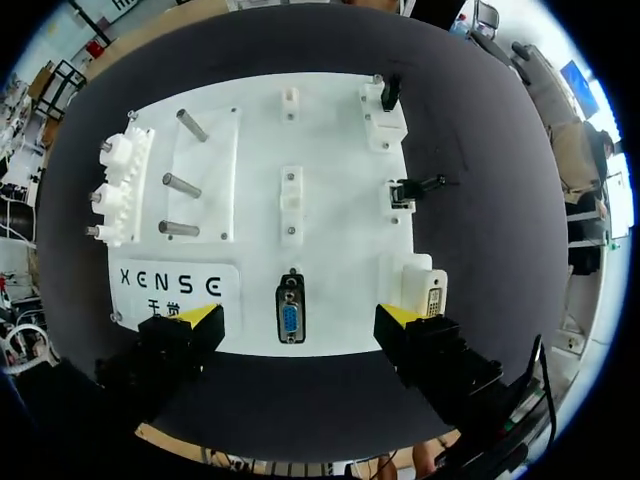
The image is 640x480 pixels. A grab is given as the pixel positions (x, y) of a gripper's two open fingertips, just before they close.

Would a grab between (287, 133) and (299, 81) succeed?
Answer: Yes

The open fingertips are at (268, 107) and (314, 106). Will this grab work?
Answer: Yes

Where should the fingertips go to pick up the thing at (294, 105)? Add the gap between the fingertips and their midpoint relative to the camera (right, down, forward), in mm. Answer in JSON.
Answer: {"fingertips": [[270, 105], [311, 104]], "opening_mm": 35, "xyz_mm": [-15, -111, 158]}

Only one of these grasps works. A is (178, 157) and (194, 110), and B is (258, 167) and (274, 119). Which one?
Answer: A

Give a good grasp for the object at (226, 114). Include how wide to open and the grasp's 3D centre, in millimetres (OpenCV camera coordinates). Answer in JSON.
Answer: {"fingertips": [[150, 208], [241, 152]], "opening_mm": 87, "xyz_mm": [-87, -40, 137]}

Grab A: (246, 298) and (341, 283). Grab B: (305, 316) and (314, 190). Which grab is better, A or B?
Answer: A

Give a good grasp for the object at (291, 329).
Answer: [[265, 301], [321, 301]]

